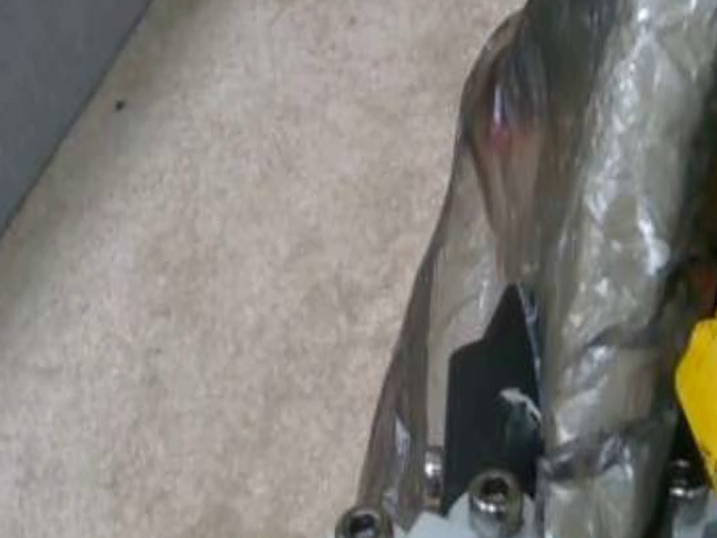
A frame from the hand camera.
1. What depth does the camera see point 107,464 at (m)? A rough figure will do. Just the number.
0.48
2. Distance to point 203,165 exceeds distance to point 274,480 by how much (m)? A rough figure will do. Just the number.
0.17
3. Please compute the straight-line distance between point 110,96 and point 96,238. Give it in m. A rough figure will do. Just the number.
0.15
